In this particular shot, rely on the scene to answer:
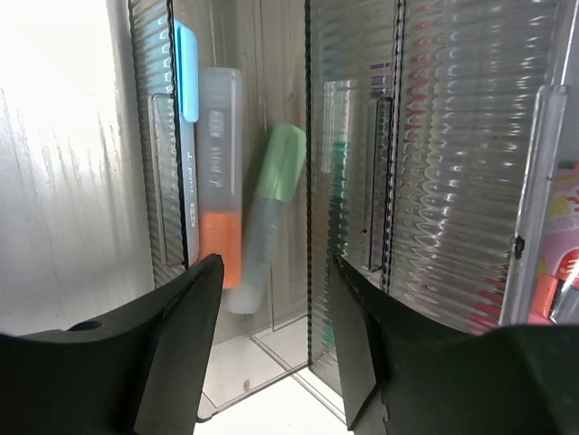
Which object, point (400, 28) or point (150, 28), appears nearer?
point (400, 28)

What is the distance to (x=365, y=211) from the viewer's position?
153 millimetres

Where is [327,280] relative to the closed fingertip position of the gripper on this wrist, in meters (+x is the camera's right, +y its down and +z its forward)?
(0.026, 0.013, 0.034)

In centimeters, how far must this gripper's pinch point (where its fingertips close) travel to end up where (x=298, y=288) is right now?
12.2

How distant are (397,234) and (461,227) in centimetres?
2.6

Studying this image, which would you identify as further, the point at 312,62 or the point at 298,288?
the point at 298,288

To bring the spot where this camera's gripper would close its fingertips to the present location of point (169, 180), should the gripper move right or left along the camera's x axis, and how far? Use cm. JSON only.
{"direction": "left", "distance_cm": 5.0}

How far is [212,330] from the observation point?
0.425ft

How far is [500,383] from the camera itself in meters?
0.035

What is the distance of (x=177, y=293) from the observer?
99 millimetres

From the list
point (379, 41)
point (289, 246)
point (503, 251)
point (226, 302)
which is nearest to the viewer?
point (503, 251)

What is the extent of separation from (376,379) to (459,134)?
82 mm

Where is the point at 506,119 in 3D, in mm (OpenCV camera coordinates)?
(62, -30, 101)

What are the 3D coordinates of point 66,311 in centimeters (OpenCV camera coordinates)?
(-11.2, 4.4, 17.6)

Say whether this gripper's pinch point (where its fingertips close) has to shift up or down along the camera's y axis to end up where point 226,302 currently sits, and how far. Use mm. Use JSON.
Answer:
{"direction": "down", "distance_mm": 33}

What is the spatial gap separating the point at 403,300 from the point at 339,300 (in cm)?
4.1

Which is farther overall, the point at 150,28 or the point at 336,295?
the point at 150,28

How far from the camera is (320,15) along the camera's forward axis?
152 mm

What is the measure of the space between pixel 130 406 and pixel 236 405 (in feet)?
0.714

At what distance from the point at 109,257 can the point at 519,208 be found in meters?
0.181

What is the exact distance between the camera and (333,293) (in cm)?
13.2

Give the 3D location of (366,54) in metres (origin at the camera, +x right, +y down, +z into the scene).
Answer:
(0.030, -0.065, 0.137)

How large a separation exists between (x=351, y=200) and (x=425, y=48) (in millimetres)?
67

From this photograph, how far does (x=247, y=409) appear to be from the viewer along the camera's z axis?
268 millimetres

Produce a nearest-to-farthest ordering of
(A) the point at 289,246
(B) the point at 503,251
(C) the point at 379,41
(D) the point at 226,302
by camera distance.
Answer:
(B) the point at 503,251
(C) the point at 379,41
(D) the point at 226,302
(A) the point at 289,246

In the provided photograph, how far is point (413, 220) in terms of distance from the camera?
0.434 ft

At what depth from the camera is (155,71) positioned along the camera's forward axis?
155 mm
